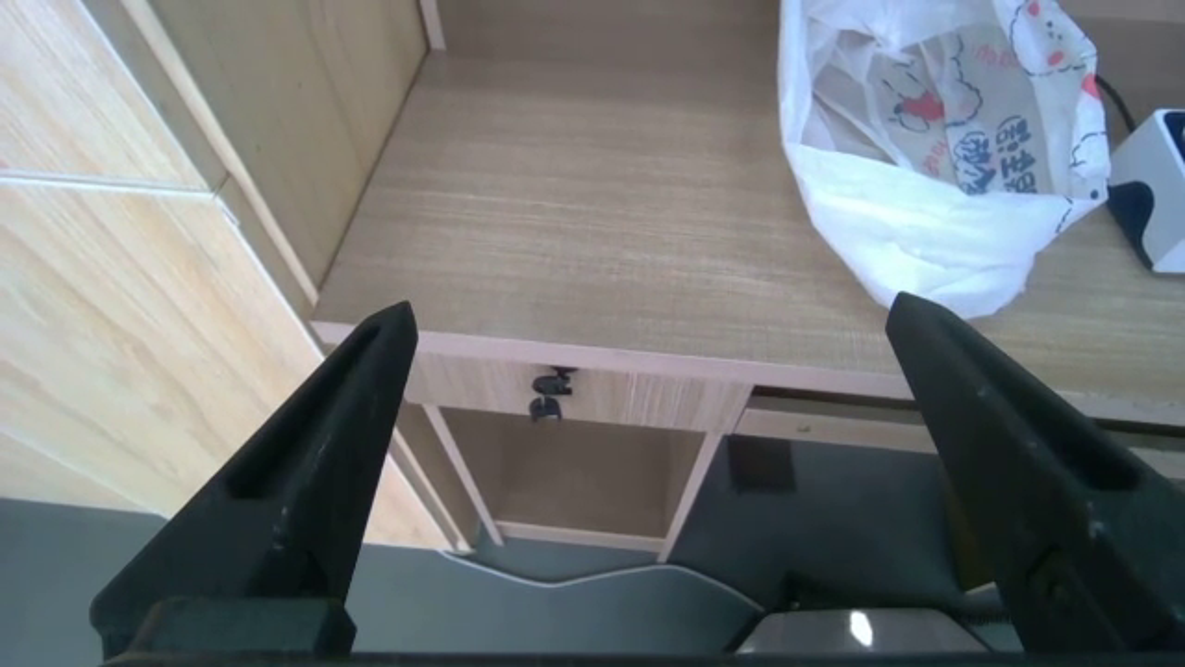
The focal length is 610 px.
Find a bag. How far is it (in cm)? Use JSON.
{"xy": [935, 158], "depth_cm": 51.4}
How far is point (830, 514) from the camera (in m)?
1.06
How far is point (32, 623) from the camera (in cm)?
99.9
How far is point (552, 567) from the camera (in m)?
1.01
